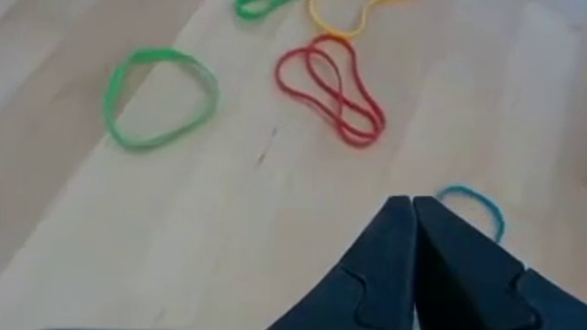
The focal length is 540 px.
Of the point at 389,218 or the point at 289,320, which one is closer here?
the point at 289,320

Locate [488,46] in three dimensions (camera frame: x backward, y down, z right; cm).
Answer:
(-34.7, -7.9, 13.0)

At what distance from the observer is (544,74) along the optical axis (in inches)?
13.63

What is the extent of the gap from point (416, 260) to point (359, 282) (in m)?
0.016

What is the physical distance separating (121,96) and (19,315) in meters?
0.111

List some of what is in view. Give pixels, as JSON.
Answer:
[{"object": "blue band", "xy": [475, 208]}]

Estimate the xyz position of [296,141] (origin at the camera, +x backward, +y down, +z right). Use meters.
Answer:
(-0.294, -0.013, 0.002)

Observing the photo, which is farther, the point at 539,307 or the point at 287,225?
the point at 287,225

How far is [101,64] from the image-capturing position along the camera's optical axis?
0.293m

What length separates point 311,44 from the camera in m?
0.321

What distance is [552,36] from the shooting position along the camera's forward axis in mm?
362

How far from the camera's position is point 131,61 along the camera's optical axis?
29.6 cm

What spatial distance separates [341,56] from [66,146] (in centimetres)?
15.7

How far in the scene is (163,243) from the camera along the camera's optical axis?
0.858 feet

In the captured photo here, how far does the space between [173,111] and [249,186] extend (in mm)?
57

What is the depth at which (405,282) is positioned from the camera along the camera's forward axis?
0.070 m

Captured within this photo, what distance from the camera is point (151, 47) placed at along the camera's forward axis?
301 millimetres

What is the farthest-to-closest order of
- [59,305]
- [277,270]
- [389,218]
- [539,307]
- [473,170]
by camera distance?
1. [473,170]
2. [277,270]
3. [59,305]
4. [389,218]
5. [539,307]
